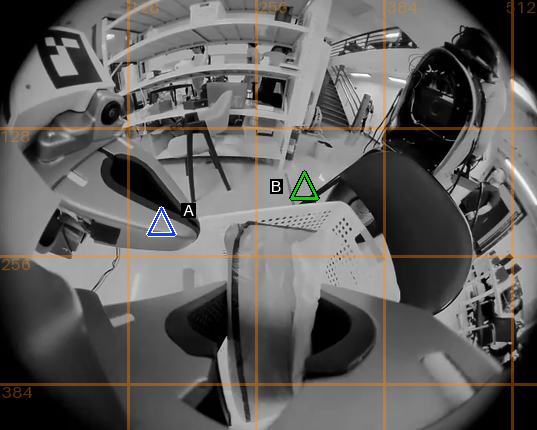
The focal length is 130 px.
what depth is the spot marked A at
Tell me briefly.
Its depth is about 72 mm.
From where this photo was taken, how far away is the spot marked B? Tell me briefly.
Around 1370 mm.
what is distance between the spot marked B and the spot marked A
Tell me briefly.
Around 1438 mm.
